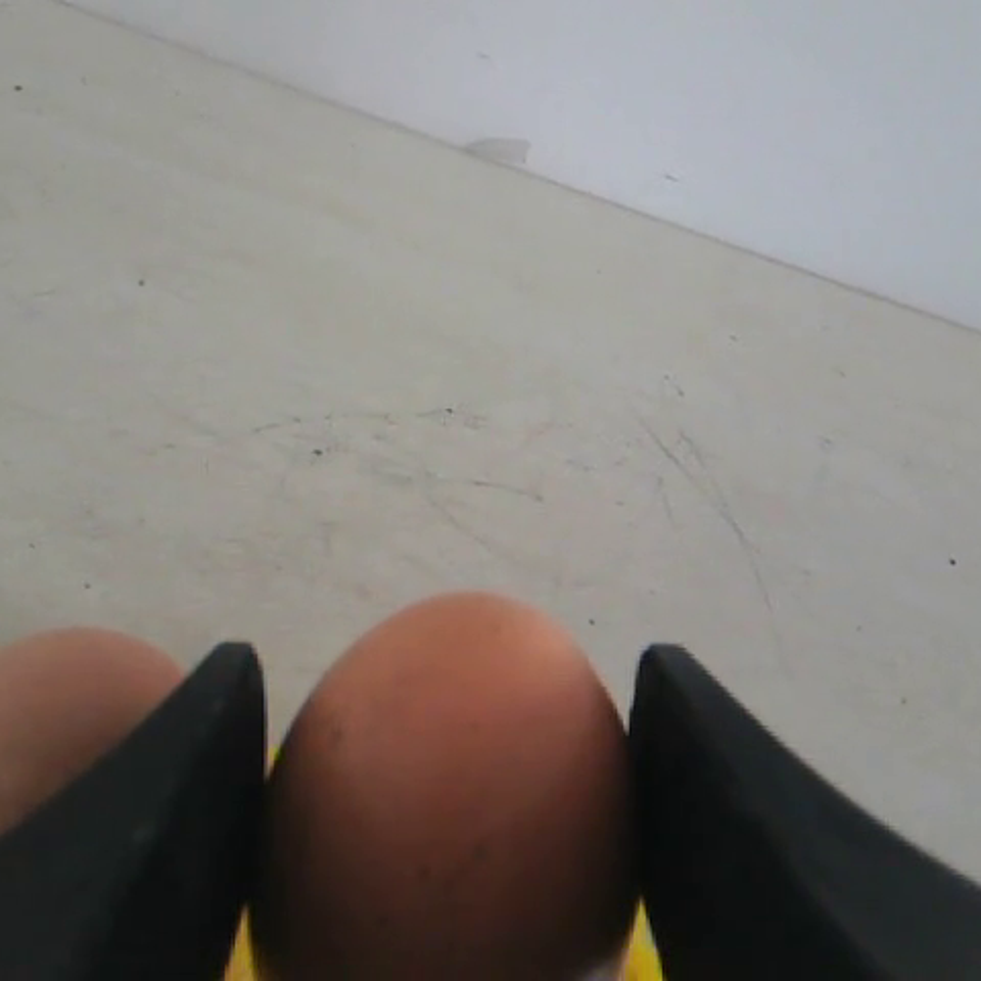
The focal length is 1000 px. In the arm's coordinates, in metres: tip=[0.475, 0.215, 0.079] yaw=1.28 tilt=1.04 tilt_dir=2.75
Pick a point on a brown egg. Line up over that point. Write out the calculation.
Brown egg: pixel (446, 796)
Where the gripper would land: (449, 715)
Gap right in the picture ≈ -0.004 m
Gap up in the picture ≈ -0.017 m
Picture right, in the arm's axes = (cos(yaw), sin(yaw)) = (cos(1.28), sin(1.28)) = (0.287, 0.958)
Picture up, in the arm's axes = (-sin(yaw), cos(yaw)) = (-0.958, 0.287)
Move = gap right × picture right + gap up × picture up = -0.004 × (0.287, 0.958) + (-0.017) × (-0.958, 0.287) = (0.015, -0.009) m
Goal = tip + move = (0.475, 0.215) + (0.015, -0.009) = (0.490, 0.206) m
Length of the move = √(0.015² + (-0.009)²) = 0.017 m
Lined up to begin with (within 0.02 m)? 0.017 < 0.02, so yes
